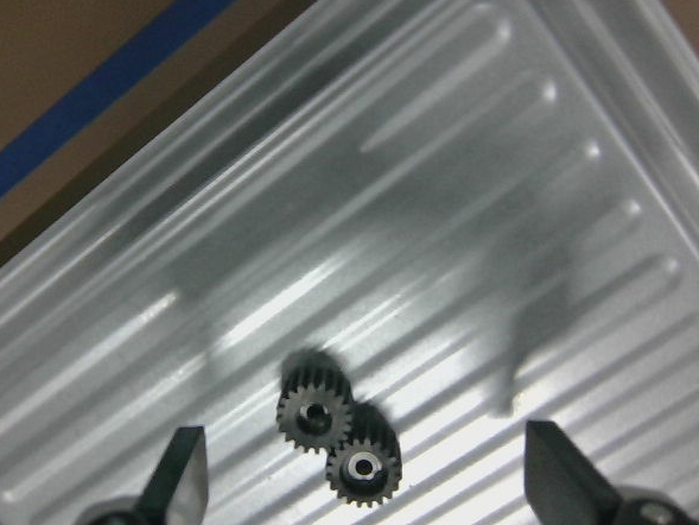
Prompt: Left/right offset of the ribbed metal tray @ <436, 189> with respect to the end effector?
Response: Right: 0.8 inches.

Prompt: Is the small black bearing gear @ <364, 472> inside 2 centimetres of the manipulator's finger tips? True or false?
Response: True.

